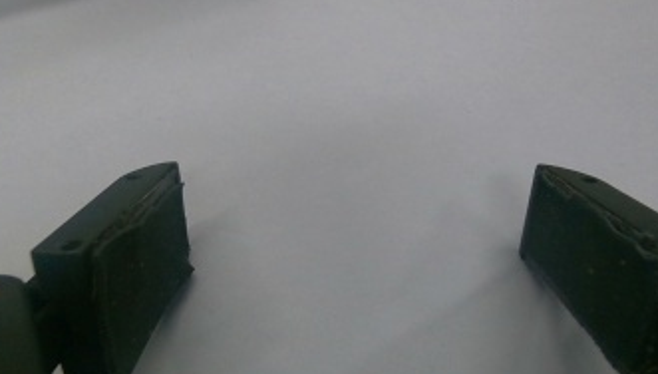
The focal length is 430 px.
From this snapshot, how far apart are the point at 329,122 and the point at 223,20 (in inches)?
2.43

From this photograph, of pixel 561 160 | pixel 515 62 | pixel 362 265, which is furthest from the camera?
pixel 515 62

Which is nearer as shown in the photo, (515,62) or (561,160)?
(561,160)

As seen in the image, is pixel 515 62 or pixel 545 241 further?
pixel 515 62

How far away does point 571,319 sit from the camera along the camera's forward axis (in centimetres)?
9.5

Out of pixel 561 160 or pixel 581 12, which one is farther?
pixel 581 12

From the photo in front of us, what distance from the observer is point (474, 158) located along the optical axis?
12.2cm

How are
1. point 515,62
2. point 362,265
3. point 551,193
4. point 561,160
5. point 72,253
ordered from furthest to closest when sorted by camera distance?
point 515,62
point 561,160
point 362,265
point 551,193
point 72,253

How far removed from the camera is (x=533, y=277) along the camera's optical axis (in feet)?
0.332

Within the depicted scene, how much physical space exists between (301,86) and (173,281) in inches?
2.87

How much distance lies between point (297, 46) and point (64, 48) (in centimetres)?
7.8

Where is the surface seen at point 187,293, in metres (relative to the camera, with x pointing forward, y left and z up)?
(0.097, 0.032, -0.024)

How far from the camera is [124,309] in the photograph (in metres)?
0.066

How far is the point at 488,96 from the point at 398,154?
3.9 centimetres

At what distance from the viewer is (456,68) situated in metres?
0.144

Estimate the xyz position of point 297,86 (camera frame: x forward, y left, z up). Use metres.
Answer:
(0.137, 0.010, 0.032)

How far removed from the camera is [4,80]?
13.5cm

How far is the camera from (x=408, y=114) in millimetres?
131

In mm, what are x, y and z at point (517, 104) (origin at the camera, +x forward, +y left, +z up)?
(135, -59, 26)

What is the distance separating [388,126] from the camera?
0.128 meters

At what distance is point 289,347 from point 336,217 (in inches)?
1.33

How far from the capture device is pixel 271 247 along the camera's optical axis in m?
0.104

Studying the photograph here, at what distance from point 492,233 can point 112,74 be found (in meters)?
0.124
